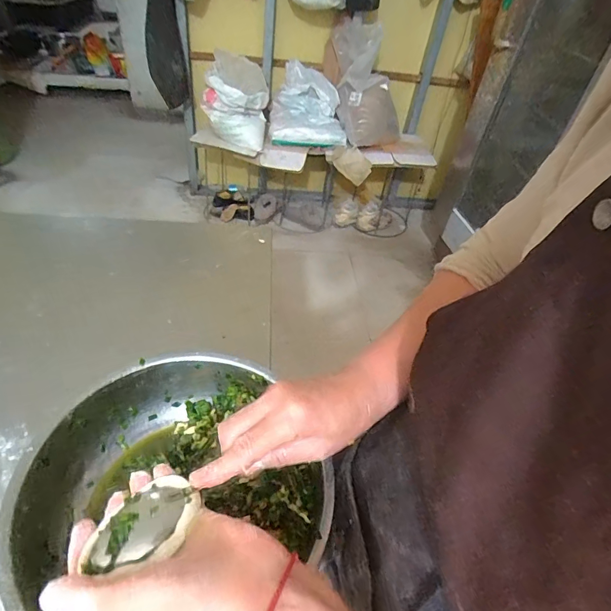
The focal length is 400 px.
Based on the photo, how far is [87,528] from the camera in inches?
9.93

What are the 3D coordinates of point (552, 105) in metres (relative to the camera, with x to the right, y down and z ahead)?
(0.851, -0.687, 1.376)

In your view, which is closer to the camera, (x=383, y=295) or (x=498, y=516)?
(x=498, y=516)

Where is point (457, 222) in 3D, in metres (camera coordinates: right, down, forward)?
(0.650, -0.356, 1.707)

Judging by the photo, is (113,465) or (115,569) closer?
(115,569)

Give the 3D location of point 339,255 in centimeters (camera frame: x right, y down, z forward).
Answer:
(16.8, -25.2, 199.7)

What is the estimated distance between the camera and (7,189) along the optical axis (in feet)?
7.028

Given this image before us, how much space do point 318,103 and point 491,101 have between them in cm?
72.9

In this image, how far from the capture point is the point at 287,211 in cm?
217.0

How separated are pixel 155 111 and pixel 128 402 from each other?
2.544m

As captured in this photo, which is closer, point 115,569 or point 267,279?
point 115,569

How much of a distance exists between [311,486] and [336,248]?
5.707 feet

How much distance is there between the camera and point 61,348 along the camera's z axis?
1.722 feet

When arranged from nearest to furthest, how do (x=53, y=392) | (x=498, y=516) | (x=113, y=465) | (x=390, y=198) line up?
(x=498, y=516)
(x=113, y=465)
(x=53, y=392)
(x=390, y=198)

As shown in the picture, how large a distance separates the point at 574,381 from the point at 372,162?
179.4 centimetres

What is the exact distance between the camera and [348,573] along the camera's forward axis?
30.7 centimetres

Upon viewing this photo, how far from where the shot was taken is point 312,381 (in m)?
0.319

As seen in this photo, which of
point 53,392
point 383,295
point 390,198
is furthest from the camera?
point 390,198

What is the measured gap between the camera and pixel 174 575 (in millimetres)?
195

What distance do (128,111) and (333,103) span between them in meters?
1.444

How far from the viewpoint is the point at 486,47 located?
1.772m

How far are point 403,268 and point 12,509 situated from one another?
70.21 inches

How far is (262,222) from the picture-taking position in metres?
2.086
